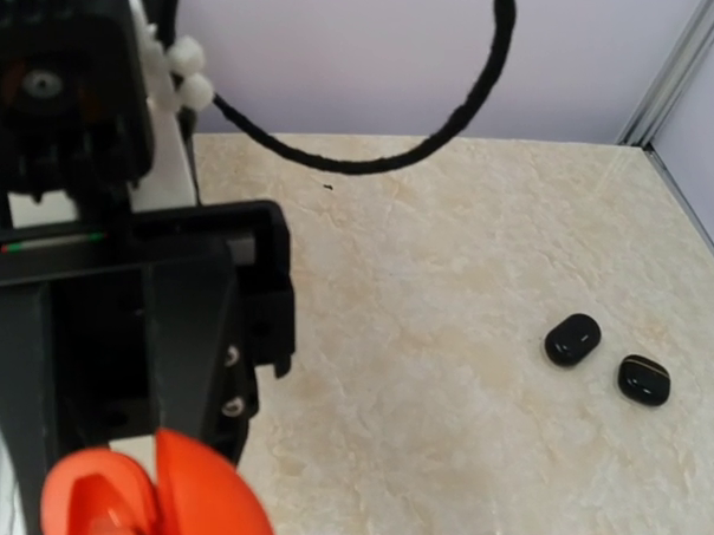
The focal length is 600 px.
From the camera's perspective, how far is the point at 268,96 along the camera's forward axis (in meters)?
0.696

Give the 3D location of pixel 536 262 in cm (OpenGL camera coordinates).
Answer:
(19.0, 0.5, -62.8)

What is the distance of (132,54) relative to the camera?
101mm

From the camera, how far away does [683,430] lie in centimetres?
52.6

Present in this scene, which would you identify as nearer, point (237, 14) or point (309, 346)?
point (309, 346)

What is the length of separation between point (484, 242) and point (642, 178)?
306 millimetres

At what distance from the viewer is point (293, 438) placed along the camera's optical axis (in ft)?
1.489

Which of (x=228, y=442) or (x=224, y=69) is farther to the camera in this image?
(x=224, y=69)

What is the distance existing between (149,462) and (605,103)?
29.74 inches

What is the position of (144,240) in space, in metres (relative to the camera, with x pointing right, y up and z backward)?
(-0.058, 0.007, -0.159)

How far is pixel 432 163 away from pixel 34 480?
24.81 inches

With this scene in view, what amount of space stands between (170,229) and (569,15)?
684 millimetres

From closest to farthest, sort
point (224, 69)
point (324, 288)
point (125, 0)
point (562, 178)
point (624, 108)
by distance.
point (125, 0), point (324, 288), point (224, 69), point (562, 178), point (624, 108)

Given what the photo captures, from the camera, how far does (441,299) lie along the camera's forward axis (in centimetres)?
57.0

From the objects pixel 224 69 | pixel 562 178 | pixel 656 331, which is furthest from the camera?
pixel 562 178

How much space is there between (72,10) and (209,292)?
0.237 feet

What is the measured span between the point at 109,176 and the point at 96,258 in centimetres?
3.2

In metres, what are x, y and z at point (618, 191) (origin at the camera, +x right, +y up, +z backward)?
(0.338, 0.097, -0.741)

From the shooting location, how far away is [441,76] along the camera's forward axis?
2.385 ft

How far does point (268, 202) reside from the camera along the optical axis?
0.556 feet

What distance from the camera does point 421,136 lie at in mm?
737

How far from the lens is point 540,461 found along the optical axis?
48.1cm

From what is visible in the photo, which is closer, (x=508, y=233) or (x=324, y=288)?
(x=324, y=288)
